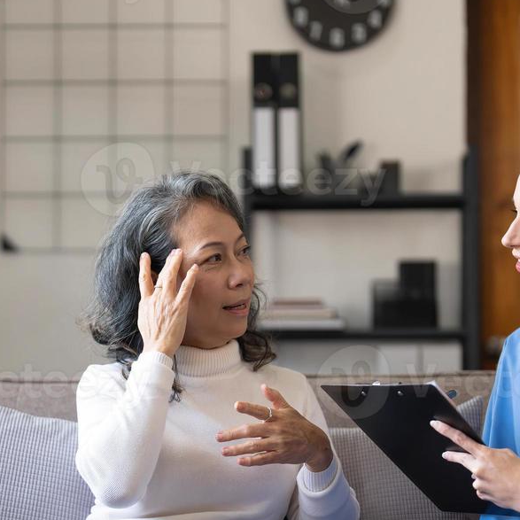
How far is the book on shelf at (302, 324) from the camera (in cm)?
362.3
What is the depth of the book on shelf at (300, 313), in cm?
363.1
